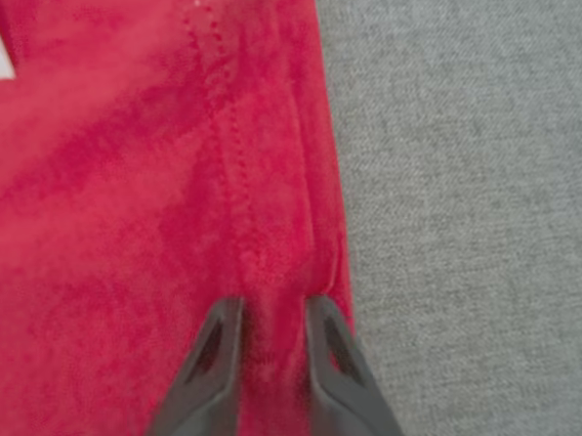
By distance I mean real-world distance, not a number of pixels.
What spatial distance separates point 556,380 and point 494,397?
0.014m

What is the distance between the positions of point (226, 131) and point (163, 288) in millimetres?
35

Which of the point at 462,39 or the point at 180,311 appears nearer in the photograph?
the point at 180,311

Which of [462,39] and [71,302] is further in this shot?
[462,39]

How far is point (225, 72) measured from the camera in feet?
0.363

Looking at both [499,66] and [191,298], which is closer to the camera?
[191,298]

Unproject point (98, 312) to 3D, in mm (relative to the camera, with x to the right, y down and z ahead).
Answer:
(-38, 19, 100)

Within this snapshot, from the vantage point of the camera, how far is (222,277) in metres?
0.101

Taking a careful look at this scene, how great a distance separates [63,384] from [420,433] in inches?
2.82

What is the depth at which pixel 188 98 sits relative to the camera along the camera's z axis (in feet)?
0.357

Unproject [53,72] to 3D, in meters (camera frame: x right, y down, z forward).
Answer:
(-0.050, -0.031, 0.109)

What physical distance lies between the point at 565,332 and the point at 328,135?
0.214 feet

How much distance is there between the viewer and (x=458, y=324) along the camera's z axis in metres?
0.104

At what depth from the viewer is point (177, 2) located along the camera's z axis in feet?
0.373

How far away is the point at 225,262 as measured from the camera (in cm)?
10.2

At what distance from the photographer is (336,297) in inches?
3.97

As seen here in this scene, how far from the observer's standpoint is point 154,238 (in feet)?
0.338

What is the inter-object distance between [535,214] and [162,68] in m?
0.087

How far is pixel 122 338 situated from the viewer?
3.88 inches

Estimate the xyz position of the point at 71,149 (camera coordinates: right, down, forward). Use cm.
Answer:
(-4.6, -1.4, 10.5)

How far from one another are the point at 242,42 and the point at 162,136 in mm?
27
